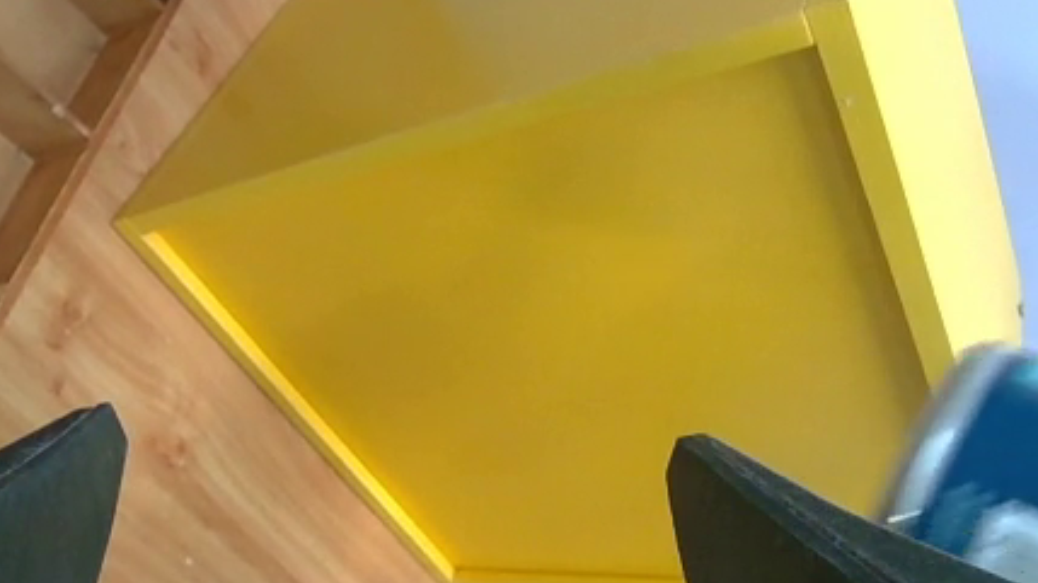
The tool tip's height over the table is 30.3 cm.
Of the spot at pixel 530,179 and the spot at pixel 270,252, the spot at pixel 530,179 is higher.
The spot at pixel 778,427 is 26.9 cm above the table.
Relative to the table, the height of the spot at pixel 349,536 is 0.0 cm.
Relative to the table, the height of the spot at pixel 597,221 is 23.9 cm.
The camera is 39.7 cm above the table.
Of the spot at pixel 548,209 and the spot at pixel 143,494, the spot at pixel 143,494 is lower.
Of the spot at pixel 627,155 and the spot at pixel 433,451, the spot at pixel 433,451 is lower.
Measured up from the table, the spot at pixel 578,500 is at 14.4 cm.
